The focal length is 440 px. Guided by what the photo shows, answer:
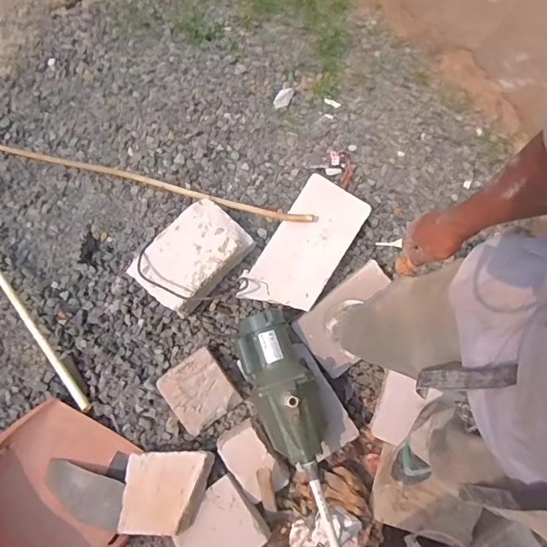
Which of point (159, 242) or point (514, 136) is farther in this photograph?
point (514, 136)

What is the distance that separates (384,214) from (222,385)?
66.5cm

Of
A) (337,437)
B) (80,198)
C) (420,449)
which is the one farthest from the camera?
(80,198)

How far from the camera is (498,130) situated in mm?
1409

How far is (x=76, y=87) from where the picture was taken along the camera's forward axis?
4.815 ft

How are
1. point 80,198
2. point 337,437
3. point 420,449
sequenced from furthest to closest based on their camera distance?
point 80,198, point 337,437, point 420,449

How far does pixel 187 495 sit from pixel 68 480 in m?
0.331

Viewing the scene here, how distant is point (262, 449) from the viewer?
3.754 feet

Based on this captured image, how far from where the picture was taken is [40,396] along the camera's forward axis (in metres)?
1.228

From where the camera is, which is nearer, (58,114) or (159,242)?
(159,242)

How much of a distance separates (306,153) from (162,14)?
77.2 cm

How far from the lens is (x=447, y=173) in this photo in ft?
4.341

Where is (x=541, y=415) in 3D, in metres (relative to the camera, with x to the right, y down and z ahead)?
(0.231, 0.123, 0.378)

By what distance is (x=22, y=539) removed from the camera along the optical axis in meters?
1.082

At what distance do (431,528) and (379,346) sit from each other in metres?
0.739

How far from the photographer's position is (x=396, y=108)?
1.424 metres

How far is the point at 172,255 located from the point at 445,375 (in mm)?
810

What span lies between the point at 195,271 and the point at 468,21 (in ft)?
4.463

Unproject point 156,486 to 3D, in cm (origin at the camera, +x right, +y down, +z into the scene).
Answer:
(-30.3, 55.1, 113.2)

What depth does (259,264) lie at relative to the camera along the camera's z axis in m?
1.187

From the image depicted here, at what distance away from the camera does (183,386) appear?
1180 mm

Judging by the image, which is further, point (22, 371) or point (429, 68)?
point (429, 68)

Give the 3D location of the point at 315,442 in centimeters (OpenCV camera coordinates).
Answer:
(9.8, 39.5, 102.1)
